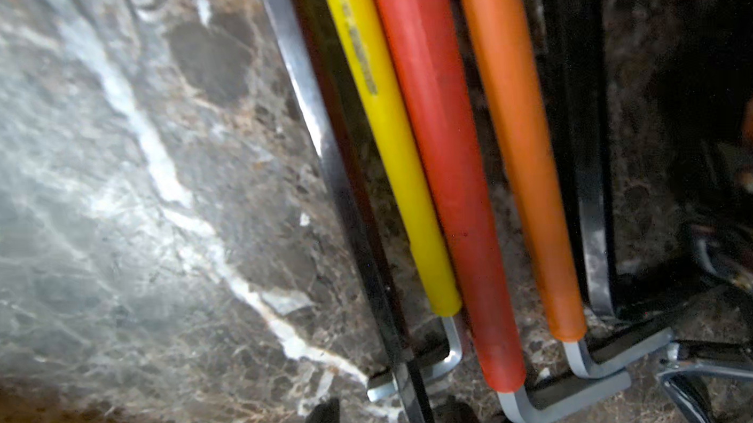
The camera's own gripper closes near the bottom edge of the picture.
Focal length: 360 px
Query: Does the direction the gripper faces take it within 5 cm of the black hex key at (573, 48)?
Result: Nope
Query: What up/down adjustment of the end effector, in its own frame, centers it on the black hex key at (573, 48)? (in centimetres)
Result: Up by 8.2 cm
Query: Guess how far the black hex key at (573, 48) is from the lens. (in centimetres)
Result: 8.0 cm
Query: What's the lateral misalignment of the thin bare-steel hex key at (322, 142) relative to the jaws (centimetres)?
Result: Left by 1.5 cm
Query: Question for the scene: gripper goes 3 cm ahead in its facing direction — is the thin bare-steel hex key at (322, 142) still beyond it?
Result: Nope
